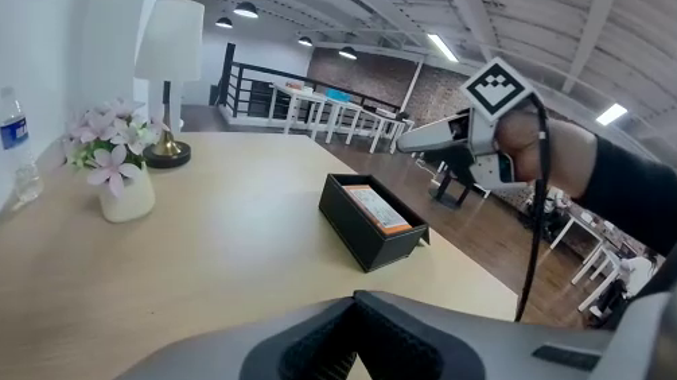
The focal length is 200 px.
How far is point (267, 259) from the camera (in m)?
0.312
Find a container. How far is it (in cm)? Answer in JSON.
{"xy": [353, 229], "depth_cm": 37.8}
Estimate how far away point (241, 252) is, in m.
0.305
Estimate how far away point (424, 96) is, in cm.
489.7
